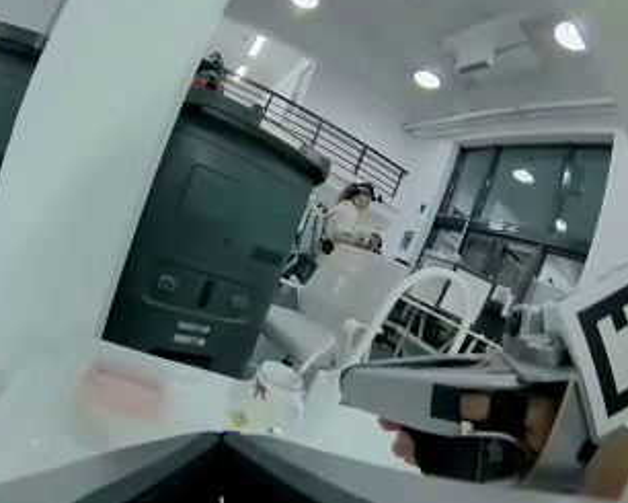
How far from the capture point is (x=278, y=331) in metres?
1.253

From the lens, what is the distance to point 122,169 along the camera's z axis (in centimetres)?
37.3

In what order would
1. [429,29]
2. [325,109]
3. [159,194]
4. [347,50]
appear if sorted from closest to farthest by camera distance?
[159,194] < [429,29] < [347,50] < [325,109]

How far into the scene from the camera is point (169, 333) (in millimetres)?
744

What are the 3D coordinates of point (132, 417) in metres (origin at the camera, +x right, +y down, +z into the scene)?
(-0.225, 0.220, 0.319)

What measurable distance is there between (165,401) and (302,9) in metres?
6.529

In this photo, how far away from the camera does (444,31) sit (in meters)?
4.941

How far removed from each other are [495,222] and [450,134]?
224.5 centimetres

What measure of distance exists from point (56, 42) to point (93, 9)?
0.237 feet

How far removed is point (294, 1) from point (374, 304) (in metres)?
5.764

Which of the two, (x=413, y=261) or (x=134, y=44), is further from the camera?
(x=413, y=261)

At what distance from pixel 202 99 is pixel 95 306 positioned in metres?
0.503

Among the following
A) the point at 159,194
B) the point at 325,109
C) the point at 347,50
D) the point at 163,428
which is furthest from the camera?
the point at 325,109

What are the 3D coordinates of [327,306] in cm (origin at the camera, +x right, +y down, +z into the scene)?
(7.0, 26.6, 152.2)

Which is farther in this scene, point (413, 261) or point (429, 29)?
point (413, 261)

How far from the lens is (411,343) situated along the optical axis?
11.266ft

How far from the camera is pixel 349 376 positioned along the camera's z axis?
182mm

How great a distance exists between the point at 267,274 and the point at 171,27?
2.226 feet

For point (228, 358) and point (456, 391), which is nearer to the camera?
point (456, 391)

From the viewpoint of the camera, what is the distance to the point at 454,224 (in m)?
6.717

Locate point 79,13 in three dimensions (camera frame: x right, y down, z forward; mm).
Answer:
(-299, -359, 302)

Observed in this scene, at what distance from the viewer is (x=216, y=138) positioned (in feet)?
2.337

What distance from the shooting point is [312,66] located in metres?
6.082
